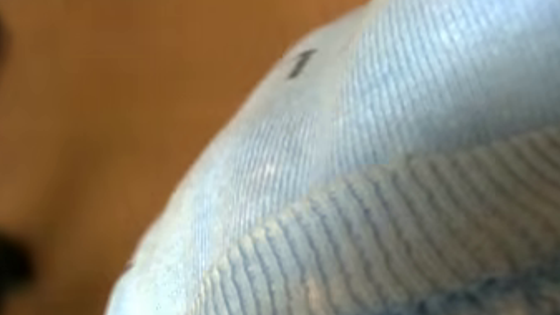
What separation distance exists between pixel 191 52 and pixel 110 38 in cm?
9.9

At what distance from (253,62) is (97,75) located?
6.64 inches

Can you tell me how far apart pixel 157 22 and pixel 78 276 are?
0.230 metres

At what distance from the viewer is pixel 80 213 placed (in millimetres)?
475

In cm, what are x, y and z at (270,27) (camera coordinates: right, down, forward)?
(-0.7, -9.7, 41.0)

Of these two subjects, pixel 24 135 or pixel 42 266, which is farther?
pixel 24 135

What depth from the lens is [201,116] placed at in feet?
1.400

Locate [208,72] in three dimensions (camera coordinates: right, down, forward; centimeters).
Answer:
(-5.6, -6.7, 43.1)

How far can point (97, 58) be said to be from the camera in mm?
498

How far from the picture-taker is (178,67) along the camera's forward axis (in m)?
0.448

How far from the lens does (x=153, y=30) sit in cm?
47.0

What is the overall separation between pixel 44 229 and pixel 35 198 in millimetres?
34

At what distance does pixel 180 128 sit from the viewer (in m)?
0.435

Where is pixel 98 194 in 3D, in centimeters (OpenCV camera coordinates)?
(-15.8, 3.3, 46.7)

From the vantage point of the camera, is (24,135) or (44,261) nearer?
(44,261)

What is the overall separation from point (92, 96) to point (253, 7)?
177 millimetres

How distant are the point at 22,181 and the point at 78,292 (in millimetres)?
136

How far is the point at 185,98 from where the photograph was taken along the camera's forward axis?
43.8 centimetres

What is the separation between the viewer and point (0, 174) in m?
0.542

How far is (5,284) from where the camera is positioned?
0.508 meters
